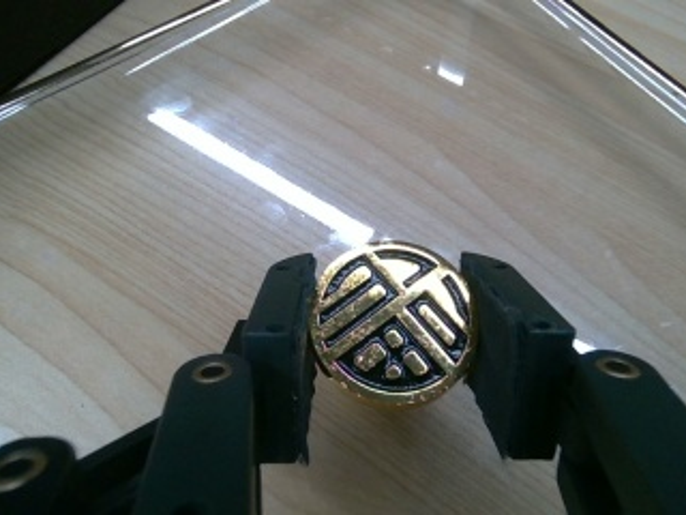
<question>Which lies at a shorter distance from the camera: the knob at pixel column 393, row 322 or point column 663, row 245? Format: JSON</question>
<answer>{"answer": "knob at pixel column 393, row 322"}</answer>
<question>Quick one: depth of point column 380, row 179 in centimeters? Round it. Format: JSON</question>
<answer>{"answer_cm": 15}</answer>
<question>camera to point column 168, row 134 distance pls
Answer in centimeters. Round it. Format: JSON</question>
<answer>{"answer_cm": 16}</answer>
